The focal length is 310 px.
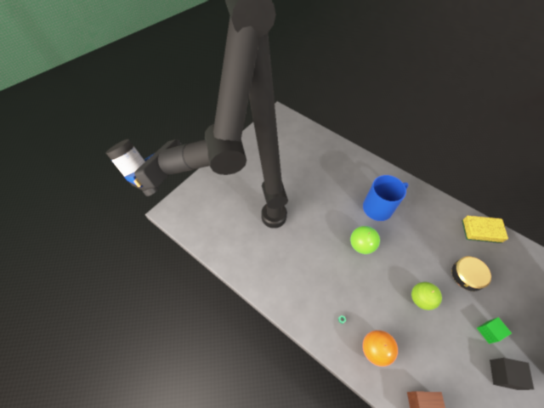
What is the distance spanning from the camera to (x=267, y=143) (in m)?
0.603

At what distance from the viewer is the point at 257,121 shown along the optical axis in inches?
22.00

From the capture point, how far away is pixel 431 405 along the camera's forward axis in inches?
24.79

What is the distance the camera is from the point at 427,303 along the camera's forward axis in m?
0.737

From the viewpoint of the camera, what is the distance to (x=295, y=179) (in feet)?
3.229

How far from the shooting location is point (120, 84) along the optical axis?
226.5 cm

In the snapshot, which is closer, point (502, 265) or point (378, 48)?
point (502, 265)

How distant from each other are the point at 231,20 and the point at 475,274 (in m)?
0.805

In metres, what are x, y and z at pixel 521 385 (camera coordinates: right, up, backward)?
(0.520, -0.379, -0.650)

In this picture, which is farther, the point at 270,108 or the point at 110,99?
the point at 110,99

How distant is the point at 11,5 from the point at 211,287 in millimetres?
2202

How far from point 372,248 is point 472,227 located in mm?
305

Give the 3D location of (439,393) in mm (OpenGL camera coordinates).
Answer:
(345, -389, -641)

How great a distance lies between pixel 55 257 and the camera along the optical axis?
1.568 meters

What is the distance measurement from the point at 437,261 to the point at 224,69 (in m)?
0.745

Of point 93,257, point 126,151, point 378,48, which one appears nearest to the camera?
point 126,151

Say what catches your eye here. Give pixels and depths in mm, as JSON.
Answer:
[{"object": "mug", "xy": [387, 192], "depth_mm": 924}, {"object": "can", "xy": [471, 274], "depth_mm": 792}, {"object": "sponge", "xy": [484, 229], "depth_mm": 865}, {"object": "bottle", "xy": [127, 161], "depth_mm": 573}]

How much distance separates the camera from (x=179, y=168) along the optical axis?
1.720 feet
